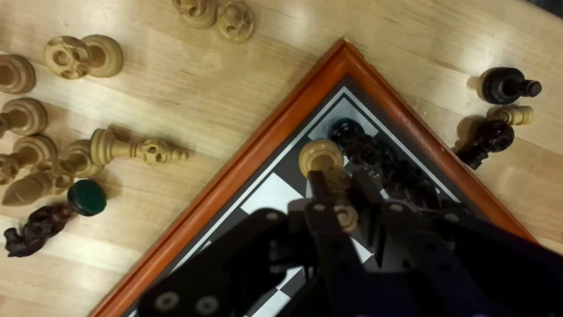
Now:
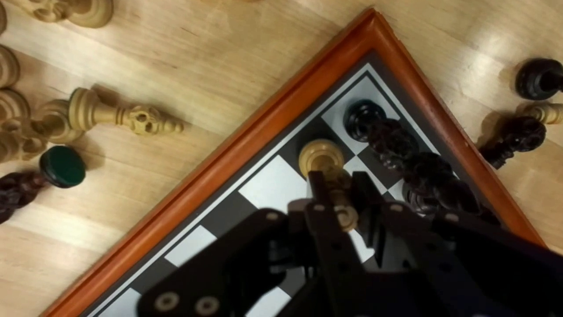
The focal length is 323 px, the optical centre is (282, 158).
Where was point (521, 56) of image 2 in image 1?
[484, 67]
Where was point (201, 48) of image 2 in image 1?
[199, 86]
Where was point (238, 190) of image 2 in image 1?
[240, 206]
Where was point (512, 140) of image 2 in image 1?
[485, 142]
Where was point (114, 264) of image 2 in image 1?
[135, 281]
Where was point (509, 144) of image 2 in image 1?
[483, 146]
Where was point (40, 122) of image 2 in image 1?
[67, 161]
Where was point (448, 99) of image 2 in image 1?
[422, 110]
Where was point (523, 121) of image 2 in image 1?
[492, 124]
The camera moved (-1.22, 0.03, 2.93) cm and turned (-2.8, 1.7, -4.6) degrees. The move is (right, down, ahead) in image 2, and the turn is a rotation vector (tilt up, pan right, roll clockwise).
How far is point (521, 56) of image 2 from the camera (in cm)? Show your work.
Same point in image 1: (484, 67)
Lens distortion: small
With the camera's turn undone = (484, 67) rotated by (2.8, -1.7, 4.6) degrees = (481, 68)
Parallax in x = 481 - 521 = -40 px
Pixels from centre = 481 - 282 = 199 px
Depth = (focal length · move right - pixels from centre · move ahead) / parallax = (323 · (-1.22) - 199 · 2.93) / (-40) = (-394.06 - 583.07) / (-40) = -977.13 / (-40) = 24.4 cm
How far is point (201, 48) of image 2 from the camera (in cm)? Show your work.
Same point in image 1: (199, 86)
Lens distortion: small
With the camera's turn undone = (199, 86) rotated by (2.8, -1.7, 4.6) degrees = (194, 62)
Parallax in y = 62 - 48 = 14 px
Pixels from centre = 62 - 158 = -96 px
Depth = (focal length · move down - pixels from centre · move ahead) / parallax = (323 · 0.03 - (-96) · 2.93) / 14 = (9.69 - (-281.28)) / 14 = 290.97 / 14 = 20.8 cm
